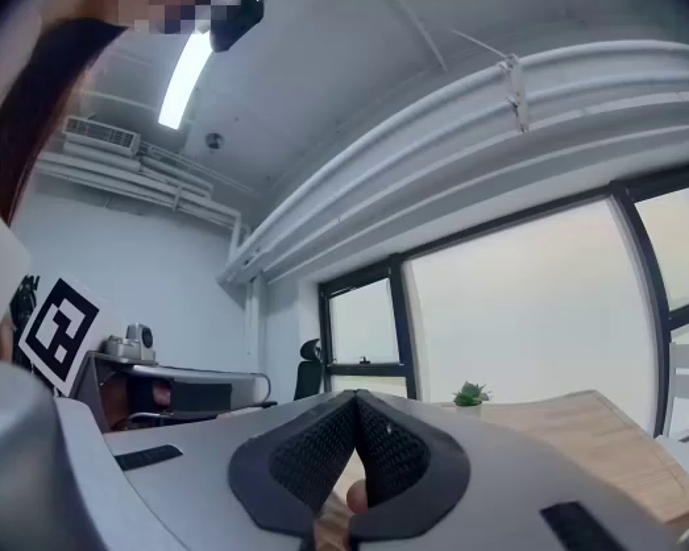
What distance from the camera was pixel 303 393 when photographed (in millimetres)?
1359

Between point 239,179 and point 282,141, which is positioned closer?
point 282,141

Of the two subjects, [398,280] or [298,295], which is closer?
[398,280]

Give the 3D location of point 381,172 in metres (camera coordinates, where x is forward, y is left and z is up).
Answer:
(1.051, -0.202, 0.583)

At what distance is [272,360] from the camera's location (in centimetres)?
205.3

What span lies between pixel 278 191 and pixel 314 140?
0.757 meters

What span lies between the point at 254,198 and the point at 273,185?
339 mm

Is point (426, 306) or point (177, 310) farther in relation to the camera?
point (177, 310)

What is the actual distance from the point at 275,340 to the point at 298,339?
0.447 metres

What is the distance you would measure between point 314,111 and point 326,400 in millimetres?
2359

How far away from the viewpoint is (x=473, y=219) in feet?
3.686

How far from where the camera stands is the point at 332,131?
191.9 cm

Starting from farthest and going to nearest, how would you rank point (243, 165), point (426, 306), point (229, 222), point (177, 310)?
point (229, 222), point (243, 165), point (177, 310), point (426, 306)

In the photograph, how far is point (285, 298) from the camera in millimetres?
2099

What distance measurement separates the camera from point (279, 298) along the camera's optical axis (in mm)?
2172

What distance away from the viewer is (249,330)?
210.7 centimetres

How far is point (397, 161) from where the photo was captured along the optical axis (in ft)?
3.228

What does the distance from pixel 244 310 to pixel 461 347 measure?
245.5 cm

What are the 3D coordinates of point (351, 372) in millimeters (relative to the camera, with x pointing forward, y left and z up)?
(1652, -55, -867)

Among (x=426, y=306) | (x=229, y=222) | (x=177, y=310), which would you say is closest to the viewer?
(x=426, y=306)

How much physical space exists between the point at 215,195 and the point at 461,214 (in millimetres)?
2710

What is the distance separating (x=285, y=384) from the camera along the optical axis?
71.41 inches

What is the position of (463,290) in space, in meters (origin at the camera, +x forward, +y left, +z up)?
(1.227, -0.809, -0.092)
